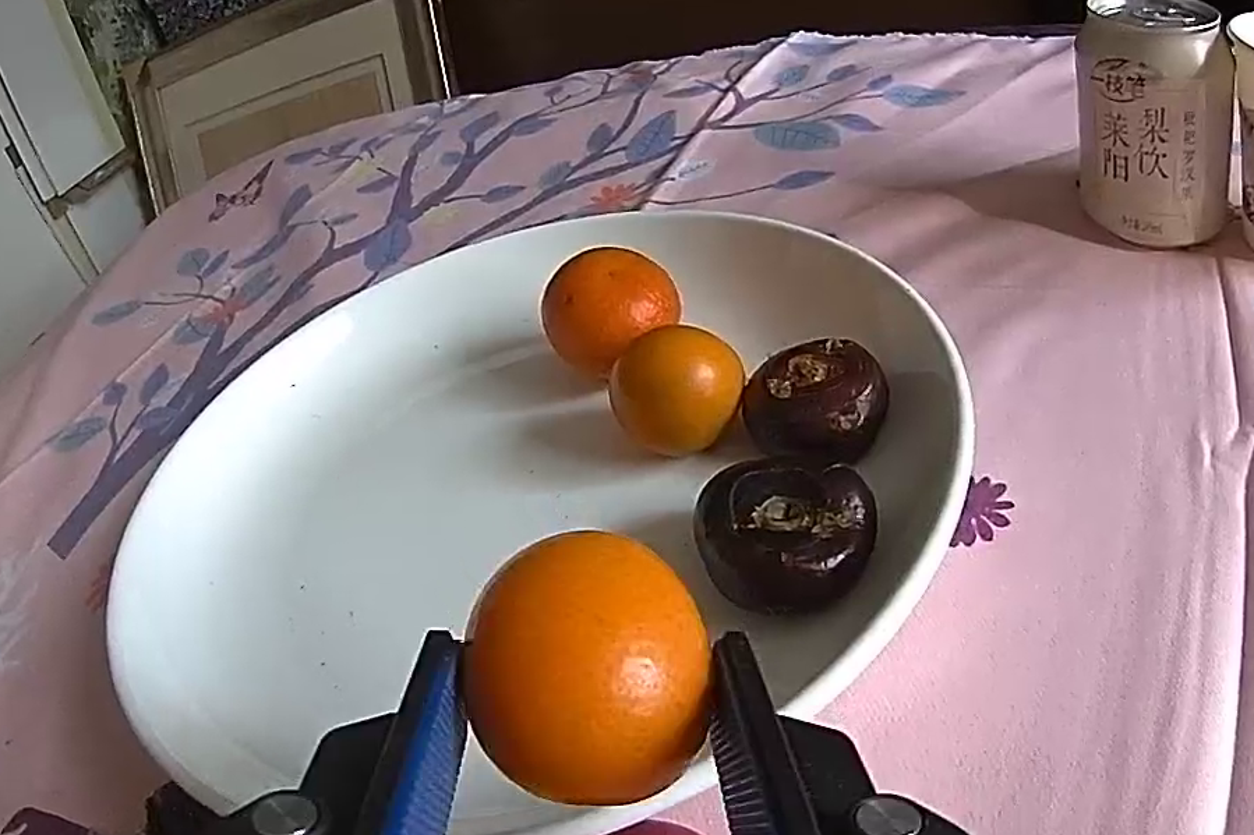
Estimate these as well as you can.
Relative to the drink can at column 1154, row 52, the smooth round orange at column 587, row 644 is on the left in the image.
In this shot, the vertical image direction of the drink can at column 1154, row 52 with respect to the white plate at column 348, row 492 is up.
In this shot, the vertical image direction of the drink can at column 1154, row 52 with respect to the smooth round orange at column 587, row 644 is up.
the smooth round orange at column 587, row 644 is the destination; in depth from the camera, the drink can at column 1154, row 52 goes closer
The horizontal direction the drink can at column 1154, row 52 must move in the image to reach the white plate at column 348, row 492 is left.
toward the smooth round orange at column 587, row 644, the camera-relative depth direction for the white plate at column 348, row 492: closer
